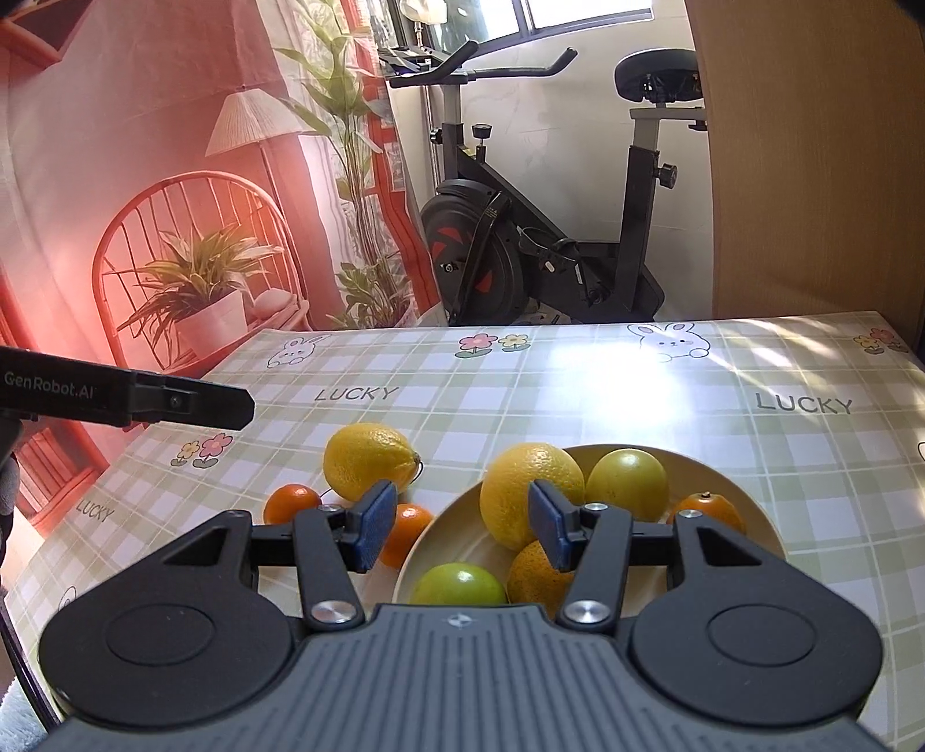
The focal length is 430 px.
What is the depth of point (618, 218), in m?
1.160
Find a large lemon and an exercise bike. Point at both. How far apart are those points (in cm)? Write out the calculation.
Large lemon: pixel (518, 465), depth ≈ 20.8 cm
Exercise bike: pixel (499, 254), depth ≈ 116.1 cm
Gap across the image ≈ 40.3 cm
Depth gap = 116.1 - 20.8 = 95.3 cm
Distance = sqrt(gap across the image^2 + depth gap^2) = sqrt(40.3^2 + 95.3^2) = 103.5 cm
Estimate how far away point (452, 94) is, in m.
0.977
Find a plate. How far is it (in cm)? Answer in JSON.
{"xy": [457, 536], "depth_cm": 22.9}
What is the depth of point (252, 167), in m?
0.671
